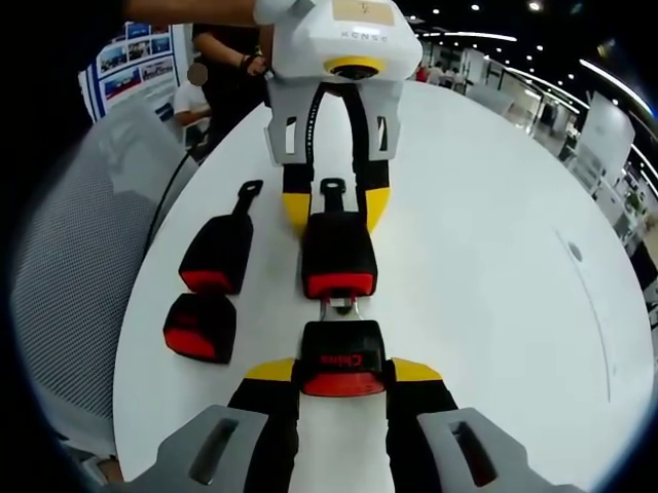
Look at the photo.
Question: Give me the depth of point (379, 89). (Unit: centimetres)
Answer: about 12.1 cm

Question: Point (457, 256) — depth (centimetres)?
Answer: about 18.9 cm

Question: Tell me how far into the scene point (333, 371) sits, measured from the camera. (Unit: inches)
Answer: about 4.1 in

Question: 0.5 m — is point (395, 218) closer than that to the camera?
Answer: yes

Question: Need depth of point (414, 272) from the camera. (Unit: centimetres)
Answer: about 17.9 cm

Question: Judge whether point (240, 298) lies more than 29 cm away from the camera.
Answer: no

